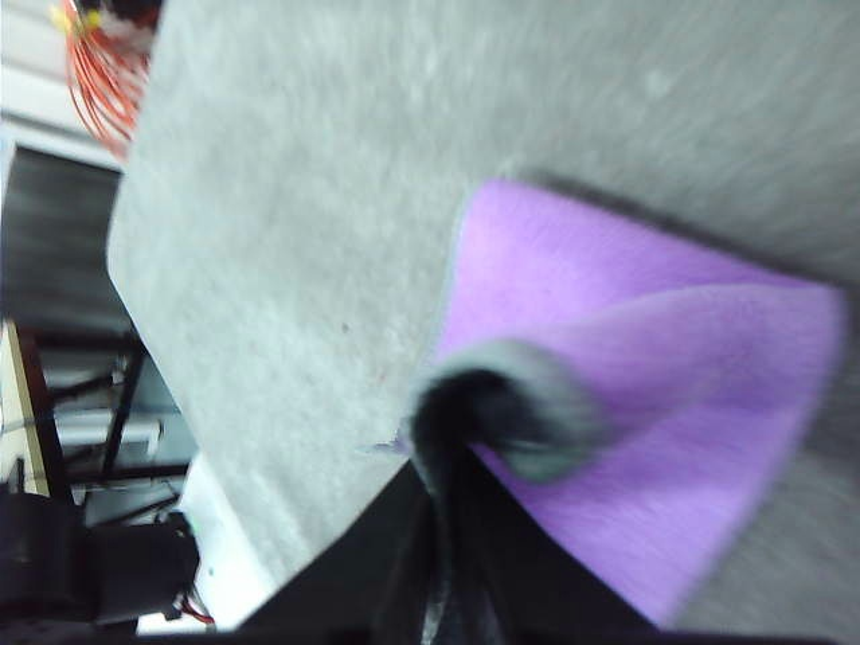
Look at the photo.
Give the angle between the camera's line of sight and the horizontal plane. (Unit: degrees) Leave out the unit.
41

